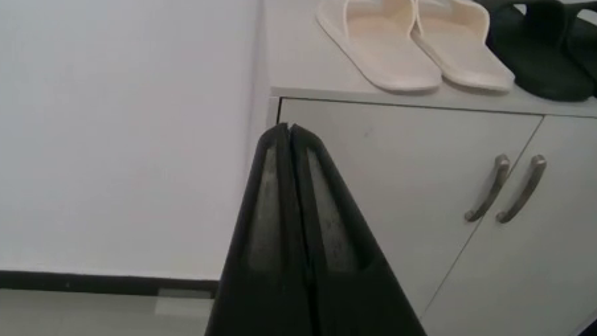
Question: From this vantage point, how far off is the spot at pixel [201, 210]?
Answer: 0.666 metres

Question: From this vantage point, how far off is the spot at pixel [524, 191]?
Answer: 0.379 metres

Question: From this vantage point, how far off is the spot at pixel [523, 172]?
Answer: 0.376 metres

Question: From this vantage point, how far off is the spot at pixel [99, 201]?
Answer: 0.633 metres

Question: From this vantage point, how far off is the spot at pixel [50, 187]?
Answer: 0.604 metres

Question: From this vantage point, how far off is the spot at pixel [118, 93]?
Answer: 0.525 metres

